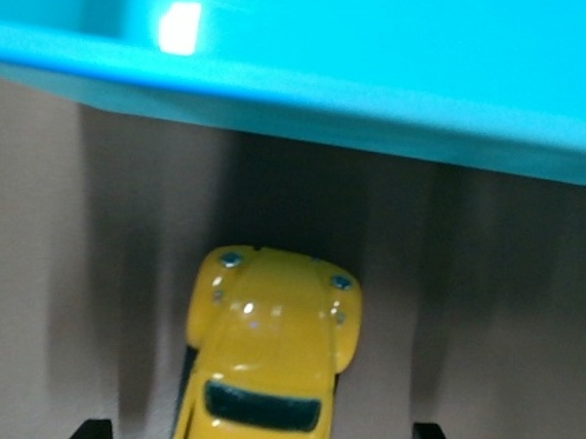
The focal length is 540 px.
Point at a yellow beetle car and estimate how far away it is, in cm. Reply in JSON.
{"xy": [273, 329], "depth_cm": 13.6}
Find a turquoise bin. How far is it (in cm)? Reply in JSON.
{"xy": [554, 43], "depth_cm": 16.5}
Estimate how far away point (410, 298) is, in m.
0.17
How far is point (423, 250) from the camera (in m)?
0.17
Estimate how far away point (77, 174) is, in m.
0.16
